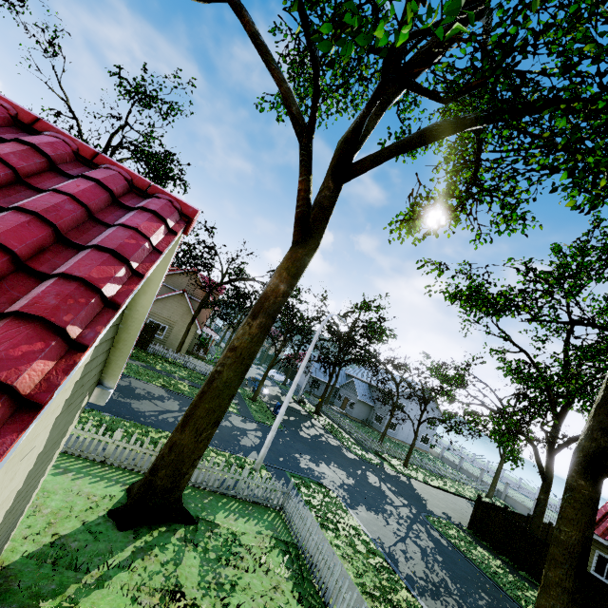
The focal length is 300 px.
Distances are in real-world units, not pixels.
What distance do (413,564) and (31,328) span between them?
16522 mm

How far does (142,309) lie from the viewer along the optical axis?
464 cm

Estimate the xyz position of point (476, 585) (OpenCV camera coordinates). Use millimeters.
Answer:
(7617, 12443, 13430)

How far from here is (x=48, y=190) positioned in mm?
2588

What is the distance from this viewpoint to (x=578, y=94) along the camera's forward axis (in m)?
5.76

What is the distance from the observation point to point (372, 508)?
1656cm

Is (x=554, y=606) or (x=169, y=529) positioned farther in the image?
(x=169, y=529)

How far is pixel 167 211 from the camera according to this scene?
3307mm

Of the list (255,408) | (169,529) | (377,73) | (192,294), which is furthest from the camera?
(192,294)

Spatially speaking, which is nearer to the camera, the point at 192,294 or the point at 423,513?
the point at 423,513

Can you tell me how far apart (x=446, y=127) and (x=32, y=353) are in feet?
37.2

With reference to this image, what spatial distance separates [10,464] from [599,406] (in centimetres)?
1071

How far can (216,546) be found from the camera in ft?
27.3

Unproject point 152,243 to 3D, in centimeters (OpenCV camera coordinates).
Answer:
(-144, -57, 288)

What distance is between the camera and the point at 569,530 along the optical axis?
6.69 meters

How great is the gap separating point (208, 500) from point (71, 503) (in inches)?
163

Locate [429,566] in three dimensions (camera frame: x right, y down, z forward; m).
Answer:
(5.45, 11.37, 13.16)

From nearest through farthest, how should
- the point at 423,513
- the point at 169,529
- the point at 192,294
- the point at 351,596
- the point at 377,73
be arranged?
the point at 169,529
the point at 351,596
the point at 377,73
the point at 423,513
the point at 192,294

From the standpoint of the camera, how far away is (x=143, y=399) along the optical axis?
16781mm

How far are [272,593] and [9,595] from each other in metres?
5.43

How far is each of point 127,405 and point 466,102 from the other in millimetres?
22044

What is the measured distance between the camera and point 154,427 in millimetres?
14086

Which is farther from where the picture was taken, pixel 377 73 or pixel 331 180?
pixel 377 73
